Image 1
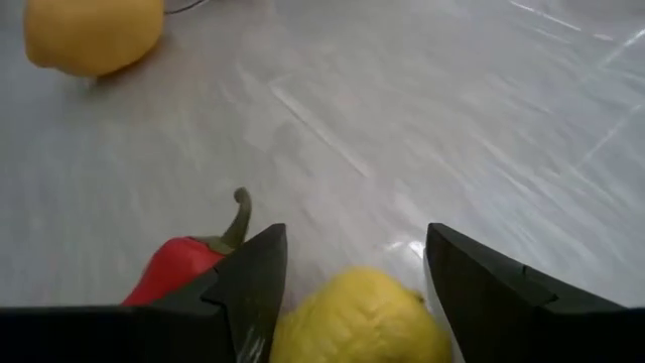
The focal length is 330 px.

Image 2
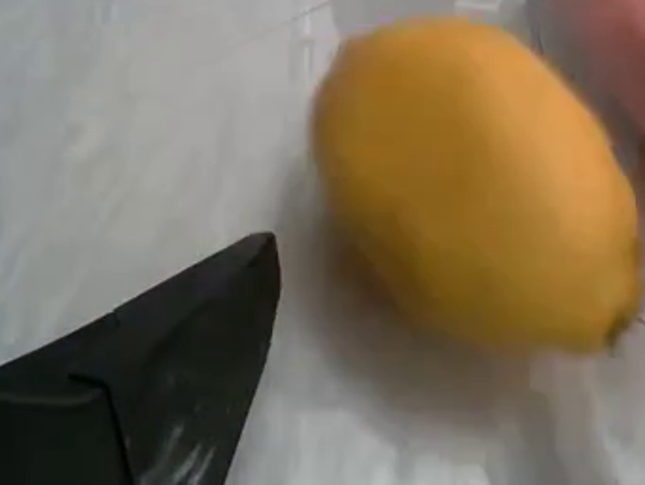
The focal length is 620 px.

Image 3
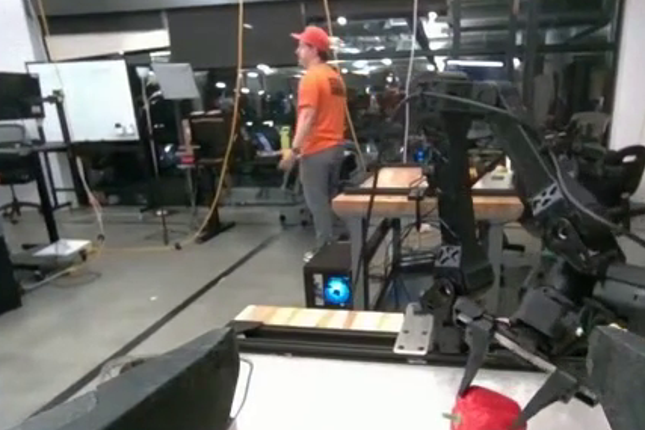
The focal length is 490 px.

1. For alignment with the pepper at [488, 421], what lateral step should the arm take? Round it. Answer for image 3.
right by 0.11 m
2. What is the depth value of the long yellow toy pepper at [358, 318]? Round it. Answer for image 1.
0.09 m
